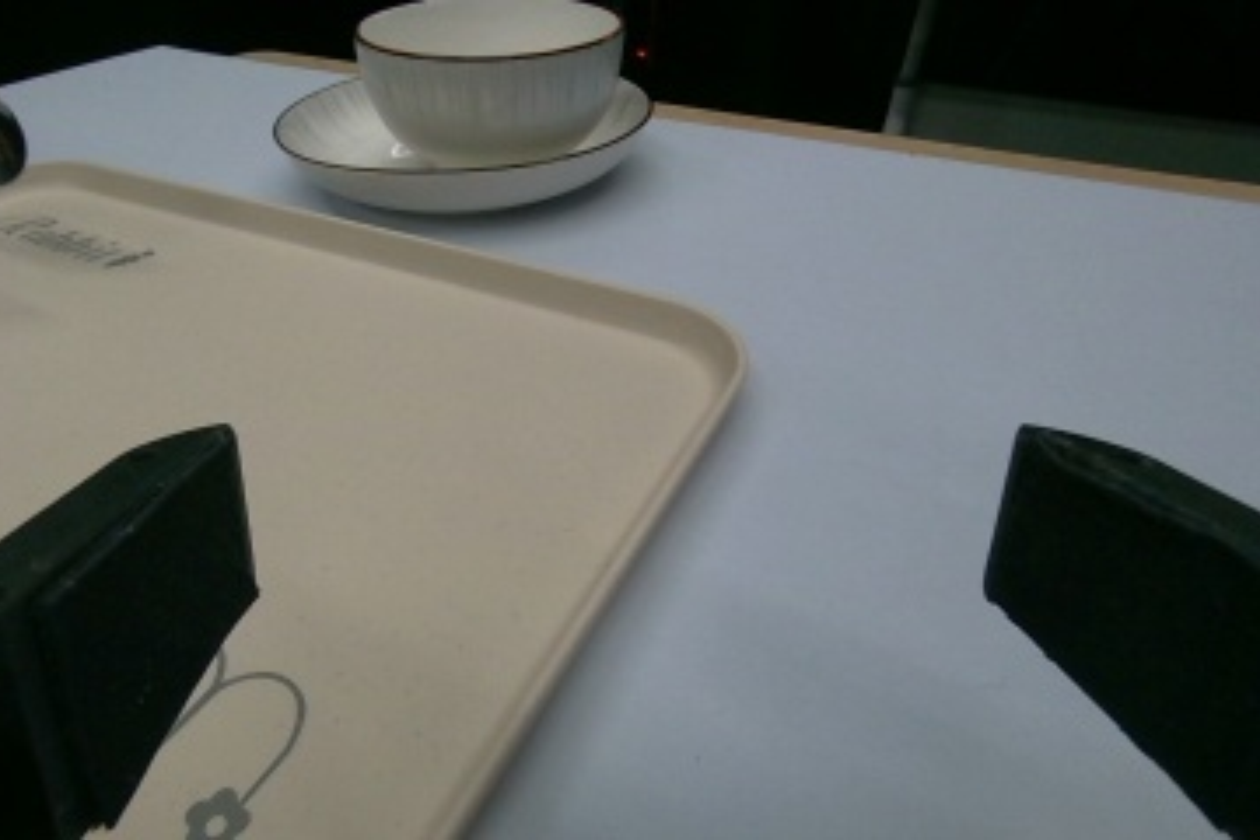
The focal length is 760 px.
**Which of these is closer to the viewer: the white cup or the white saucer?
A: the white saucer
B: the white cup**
B

